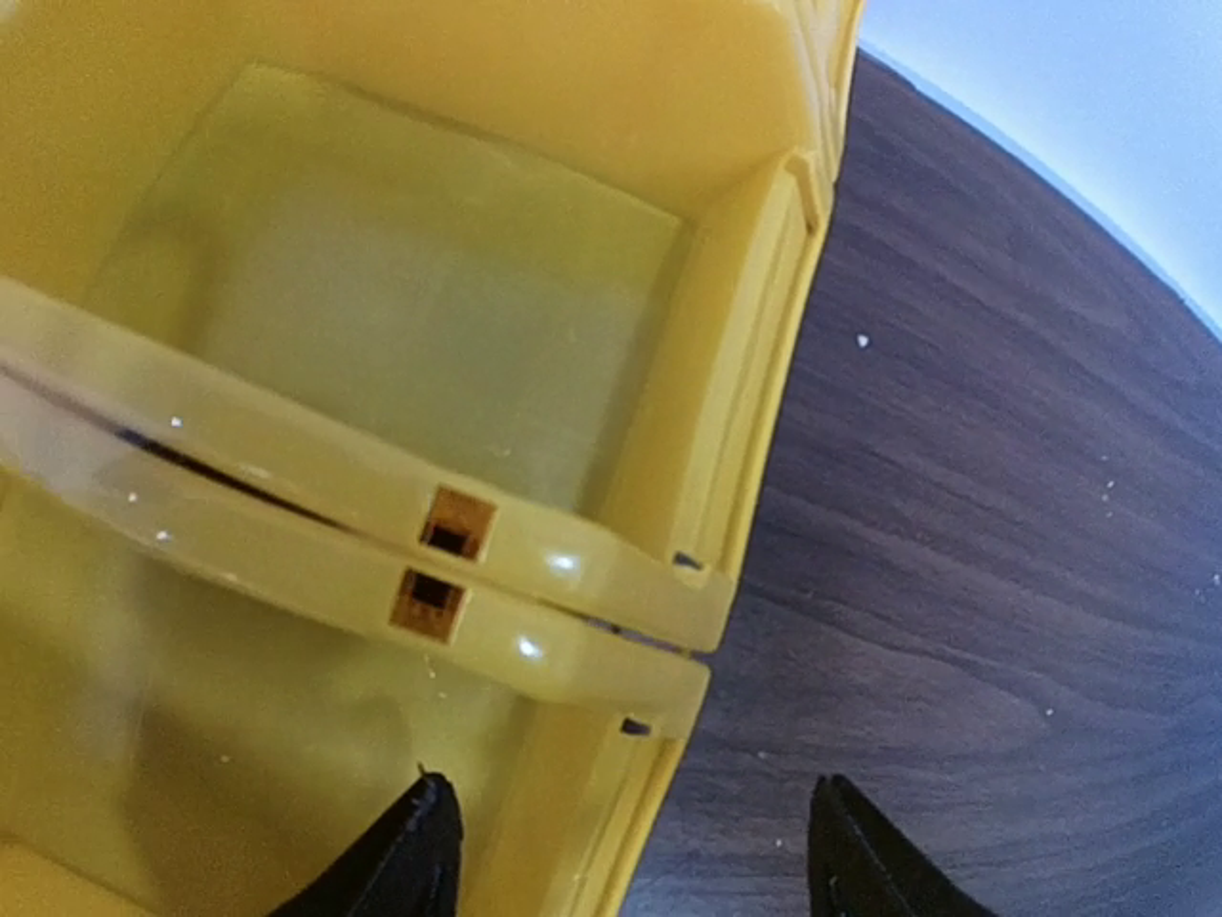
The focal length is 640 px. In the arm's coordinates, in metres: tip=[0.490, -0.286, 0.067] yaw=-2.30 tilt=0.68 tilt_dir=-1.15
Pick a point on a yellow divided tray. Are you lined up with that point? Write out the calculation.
Yellow divided tray: pixel (451, 272)
Where the gripper would land, going straight down: (612, 791)
Error right in the picture ≈ -0.033 m
Error up in the picture ≈ 0.113 m
Picture right, in the arm's axes = (cos(yaw), sin(yaw)) = (cos(-2.30), sin(-2.30)) = (-0.666, -0.746)
Picture up, in the arm's axes = (-sin(yaw), cos(yaw)) = (0.746, -0.666)
Move = error right × picture right + error up × picture up = -0.033 × (-0.666, -0.746) + 0.113 × (0.746, -0.666) = (0.106, -0.051) m
New position = tip + move = (0.490, -0.286) + (0.106, -0.051) = (0.596, -0.337) m
Distance to move = √(0.106² + (-0.051)²) = 0.118 m
Lined up (within 0.02 m)? 0.118 ≥ 0.02, so no
